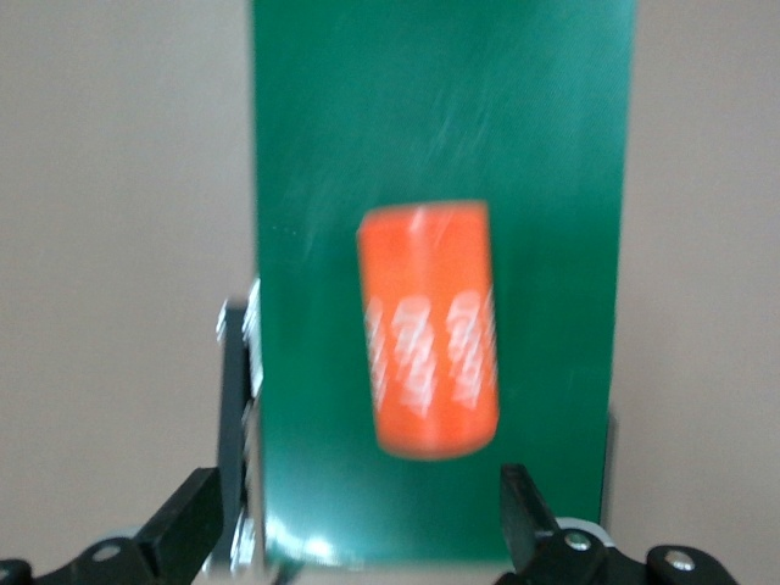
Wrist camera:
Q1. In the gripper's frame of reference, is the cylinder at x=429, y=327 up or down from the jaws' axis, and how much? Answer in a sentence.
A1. The TCP, moving up or down in the end effector's frame to center on the cylinder at x=429, y=327, needs to go 0.051 meters up.

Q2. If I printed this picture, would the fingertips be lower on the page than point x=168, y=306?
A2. Yes.

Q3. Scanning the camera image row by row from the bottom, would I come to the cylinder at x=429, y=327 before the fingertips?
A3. No.

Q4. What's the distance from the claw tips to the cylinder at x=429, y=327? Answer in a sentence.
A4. From the fingertips, the distance to the cylinder at x=429, y=327 comes to 0.057 meters.

